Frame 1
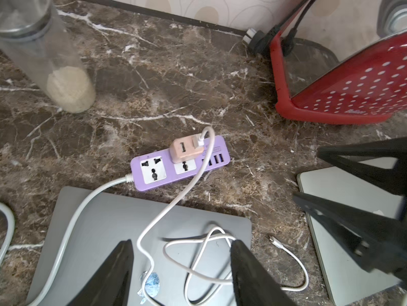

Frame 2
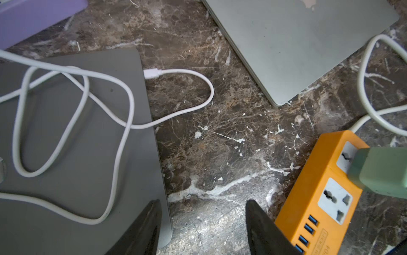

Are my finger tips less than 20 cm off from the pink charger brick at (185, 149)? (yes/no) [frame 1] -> Yes
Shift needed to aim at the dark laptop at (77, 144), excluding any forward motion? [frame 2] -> Left: 12.9 cm; up: 0.7 cm
